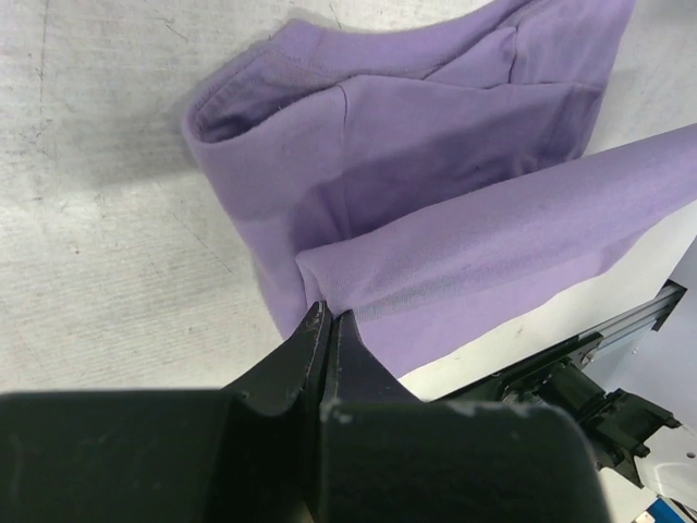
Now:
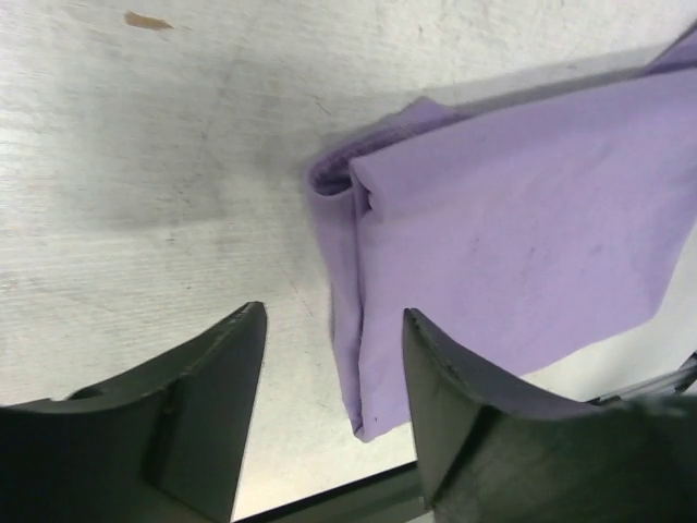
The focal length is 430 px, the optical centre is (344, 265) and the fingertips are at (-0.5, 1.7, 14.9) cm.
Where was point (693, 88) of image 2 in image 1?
out of view
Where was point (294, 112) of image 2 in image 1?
[143, 39]
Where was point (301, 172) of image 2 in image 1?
[175, 115]
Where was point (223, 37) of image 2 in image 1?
out of view
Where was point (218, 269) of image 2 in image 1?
[106, 228]
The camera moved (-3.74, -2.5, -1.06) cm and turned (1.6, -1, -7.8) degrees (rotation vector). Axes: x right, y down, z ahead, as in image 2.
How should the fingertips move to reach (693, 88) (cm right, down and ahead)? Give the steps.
Match in image 1: out of view, so can't triangulate
Depth ≈ 22.3 cm
Right of the camera ≈ 18.4 cm
Down from the camera ≈ -9.3 cm
Offset = (right, down, depth) - fingertips = (18.4, -9.3, 22.3) - (-0.5, 1.7, 14.9) = (18.9, -11.0, 7.4) cm
Between the fingers? no
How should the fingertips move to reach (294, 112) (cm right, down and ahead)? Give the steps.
Match in image 1: (143, 39)
Lens distortion: small
Corrected for the turn = (143, 39) rotated by (-1.6, 1, 7.8) degrees = (186, 32)
Parallax in x = 186 - 294 = -108 px
Pixels from centre = 186 - 344 = -158 px
Depth = (focal length · move right - pixels from centre · move ahead) / parallax = (430 · (-3.74) - (-158) · (-1.06)) / (-108) = (-1608.2 - 167.48) / (-108) = -1775.68 / (-108) = 16.4 cm
Right of the camera = (x - centre x) · depth / focal length = (294 - 344) · 16.4 / 430 = -1.9 cm
Down from the camera = (y - centre y) · depth / focal length = (112 - 265) · 16.4 / 430 = -5.8 cm
Offset = (right, down, depth) - fingertips = (-1.9, -5.8, 16.4) - (-0.5, 1.7, 14.9) = (-1.4, -7.5, 1.5) cm
Between the fingers? no
